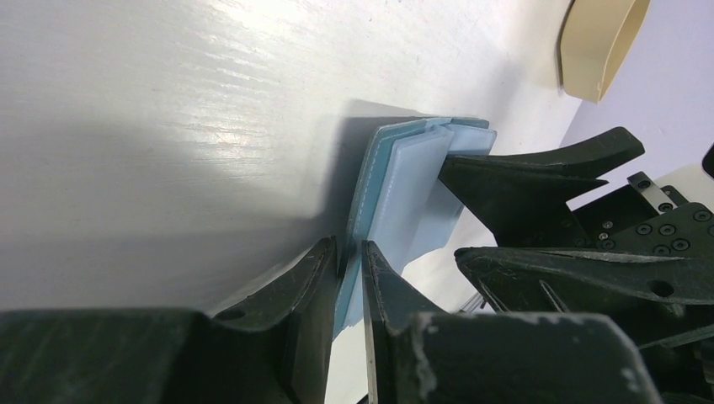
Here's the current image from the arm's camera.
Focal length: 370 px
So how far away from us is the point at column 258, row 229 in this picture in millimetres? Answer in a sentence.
The point at column 258, row 229 lies at roughly 124 mm from the camera.
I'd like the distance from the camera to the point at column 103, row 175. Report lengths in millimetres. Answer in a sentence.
The distance between the lens and the point at column 103, row 175 is 77 mm.
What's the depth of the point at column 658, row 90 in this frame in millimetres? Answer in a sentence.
From where the picture was taken, the point at column 658, row 90 is about 600 mm away.
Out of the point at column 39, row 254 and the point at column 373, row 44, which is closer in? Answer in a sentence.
Looking at the point at column 39, row 254 and the point at column 373, row 44, what sits nearer the lens is the point at column 39, row 254.
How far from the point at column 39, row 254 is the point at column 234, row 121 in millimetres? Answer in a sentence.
The distance from the point at column 234, row 121 to the point at column 39, row 254 is 51 mm.
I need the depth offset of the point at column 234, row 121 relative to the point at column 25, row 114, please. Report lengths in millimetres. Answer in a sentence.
The point at column 234, row 121 is farther from the camera than the point at column 25, row 114 by 34 mm.
